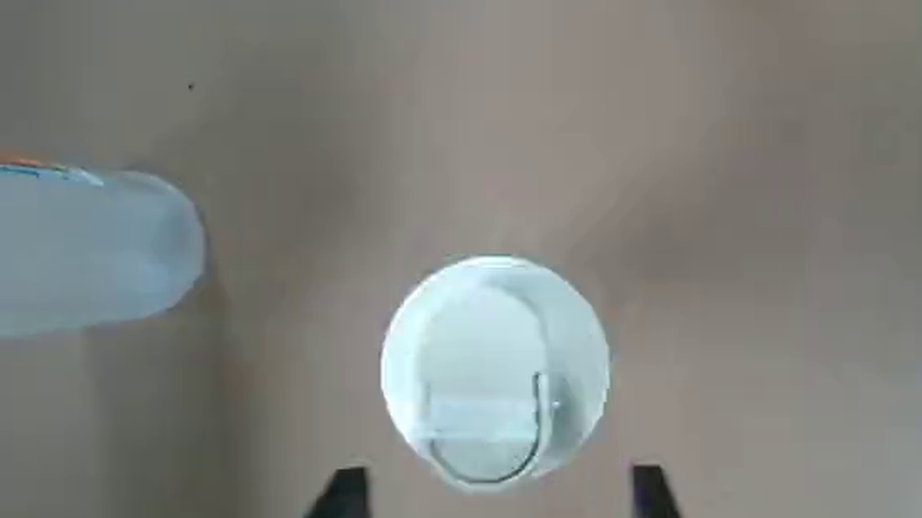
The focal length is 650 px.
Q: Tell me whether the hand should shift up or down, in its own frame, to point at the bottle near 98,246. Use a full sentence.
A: In the tool frame, the vertical direction toward the bottle near 98,246 is up.
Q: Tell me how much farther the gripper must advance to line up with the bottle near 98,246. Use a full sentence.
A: The bottle near 98,246 lies ahead of the gripper tips, along the gripper axis, by 16.1 centimeters.
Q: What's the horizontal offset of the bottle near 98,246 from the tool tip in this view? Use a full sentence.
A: Relative to the jaws, the side-to-side position of the bottle near 98,246 is 20.5 centimeters to the left.
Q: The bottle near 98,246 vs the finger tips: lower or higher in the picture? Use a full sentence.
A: The bottle near 98,246 is higher in the picture.
